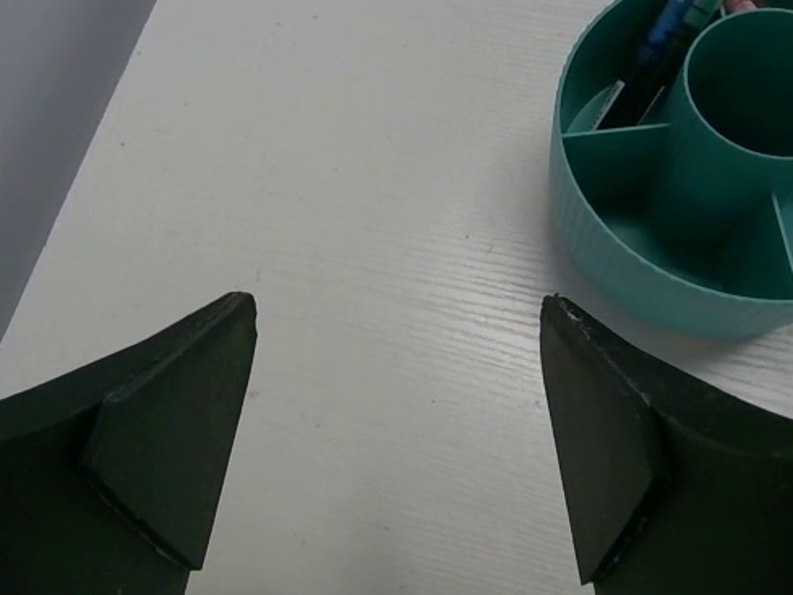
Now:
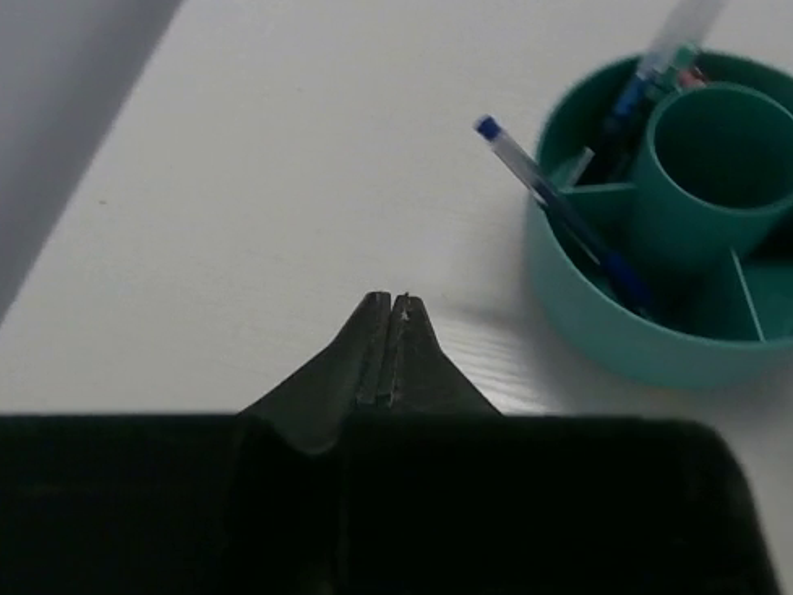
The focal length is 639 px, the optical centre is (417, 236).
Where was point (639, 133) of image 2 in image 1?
[677, 65]
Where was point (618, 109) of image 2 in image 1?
[654, 36]
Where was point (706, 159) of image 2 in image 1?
[750, 92]
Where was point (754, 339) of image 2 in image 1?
[792, 297]
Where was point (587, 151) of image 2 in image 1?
[619, 83]
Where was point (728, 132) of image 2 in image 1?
[777, 61]
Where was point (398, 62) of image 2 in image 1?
out of view
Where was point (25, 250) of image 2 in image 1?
[50, 192]
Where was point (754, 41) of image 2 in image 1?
out of view
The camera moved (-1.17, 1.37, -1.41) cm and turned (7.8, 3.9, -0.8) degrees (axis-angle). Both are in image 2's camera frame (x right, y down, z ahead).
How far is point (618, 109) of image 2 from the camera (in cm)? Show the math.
Same point in image 1: (654, 36)
Lens distortion: small
Corrected for the turn = (654, 36) rotated by (-7.8, -3.9, 0.8) degrees = (601, 134)
Shift in y = 134 - 109 = 25 px
Pixels from centre = 134 - 236 = -102 px
Depth = (focal length * move down - pixels from centre * move ahead) / shift = (639 * 1.37 - (-102) * (-1.41)) / 25 = (875.43 - 143.82) / 25 = 731.61 / 25 = 29.3 cm
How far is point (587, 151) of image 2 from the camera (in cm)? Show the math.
Same point in image 1: (619, 83)
Lens distortion: small
Corrected for the turn = (619, 83) rotated by (-7.8, -3.9, 0.8) degrees = (570, 177)
Shift in y = 177 - 151 = 26 px
Pixels from centre = 177 - 236 = -59 px
Depth = (focal length * move down - pixels from centre * move ahead) / shift = (639 * 1.37 - (-59) * (-1.41)) / 26 = (875.43 - 83.19) / 26 = 792.24 / 26 = 30.5 cm
